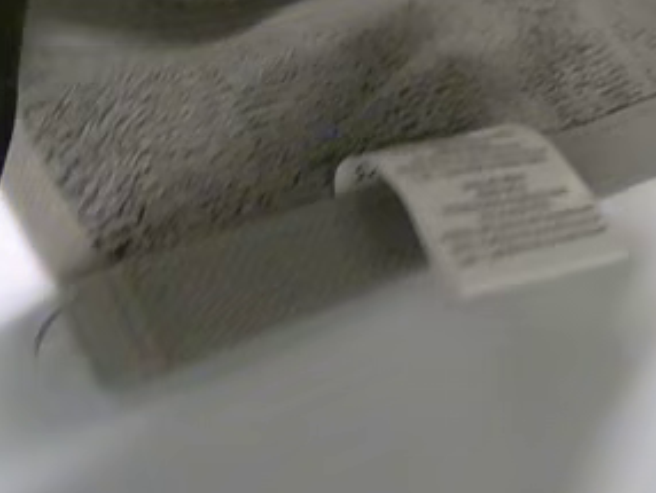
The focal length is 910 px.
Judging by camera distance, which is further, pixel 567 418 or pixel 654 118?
pixel 654 118

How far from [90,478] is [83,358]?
0.78 inches

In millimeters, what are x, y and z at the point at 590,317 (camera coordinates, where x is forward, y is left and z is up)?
(182, -53, -14)

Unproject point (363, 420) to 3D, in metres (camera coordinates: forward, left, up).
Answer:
(0.153, -0.006, -0.029)

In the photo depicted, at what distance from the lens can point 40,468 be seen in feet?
0.44

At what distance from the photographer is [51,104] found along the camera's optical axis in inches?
6.96

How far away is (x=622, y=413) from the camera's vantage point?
168 millimetres

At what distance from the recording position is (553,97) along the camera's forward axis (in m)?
0.22

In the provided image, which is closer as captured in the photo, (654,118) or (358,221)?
(358,221)

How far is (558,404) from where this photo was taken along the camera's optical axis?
16.5 centimetres

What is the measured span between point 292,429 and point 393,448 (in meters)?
0.02

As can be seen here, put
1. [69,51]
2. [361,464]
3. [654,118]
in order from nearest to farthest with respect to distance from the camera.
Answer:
[361,464], [69,51], [654,118]

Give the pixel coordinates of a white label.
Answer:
(480,212)

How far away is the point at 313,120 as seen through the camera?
19.2 centimetres

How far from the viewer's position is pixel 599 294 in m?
0.19

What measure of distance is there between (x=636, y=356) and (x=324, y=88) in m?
0.09

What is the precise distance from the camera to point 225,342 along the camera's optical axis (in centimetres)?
15.5

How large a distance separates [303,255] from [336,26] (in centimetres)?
7.2
